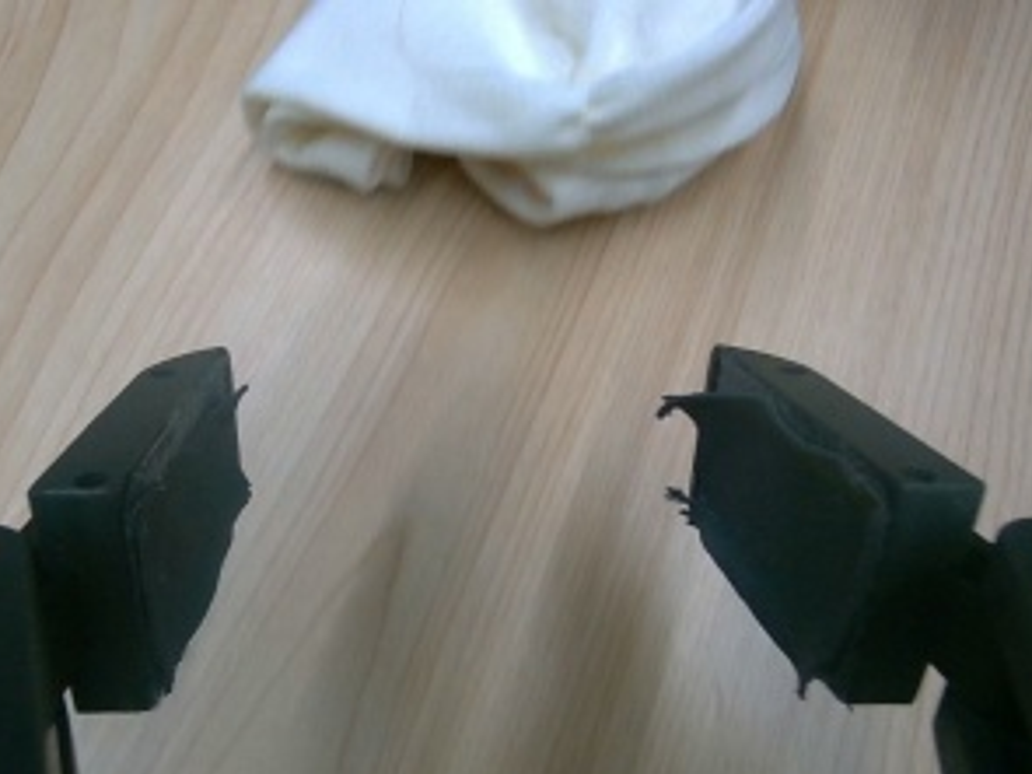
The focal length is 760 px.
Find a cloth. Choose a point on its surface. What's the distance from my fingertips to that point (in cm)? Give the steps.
Where the fingertips would meet: at (487, 434), depth ≈ 11.2 cm
Cloth: at (554, 89), depth ≈ 12.5 cm
Forward = object depth − fingertip depth = 12.5 − 11.2 = 1.3 cm
Right of the fingertips ≈ 1.2 cm
Down from the fingertips ≈ -5.7 cm
Total distance = √(forward² + right² + down²) = √(1.3² + 1.2² + (-5.7)²) = 6.0 cm
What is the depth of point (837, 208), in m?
0.15
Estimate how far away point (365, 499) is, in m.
0.13
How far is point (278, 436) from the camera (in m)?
0.14
